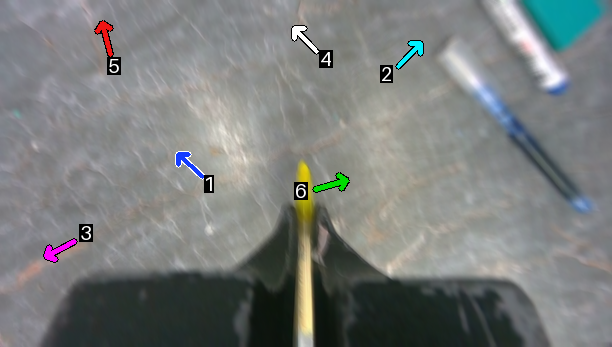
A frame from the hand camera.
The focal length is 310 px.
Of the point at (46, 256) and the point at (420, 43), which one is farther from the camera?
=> The point at (46, 256)
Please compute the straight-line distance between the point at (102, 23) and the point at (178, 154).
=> ~7.4 cm
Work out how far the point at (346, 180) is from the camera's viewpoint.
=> ~18.9 cm
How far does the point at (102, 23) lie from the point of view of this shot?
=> ~15.6 cm
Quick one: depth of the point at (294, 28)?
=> ~16.1 cm
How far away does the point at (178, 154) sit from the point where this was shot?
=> ~17.9 cm
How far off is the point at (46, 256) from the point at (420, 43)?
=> ~25.8 cm
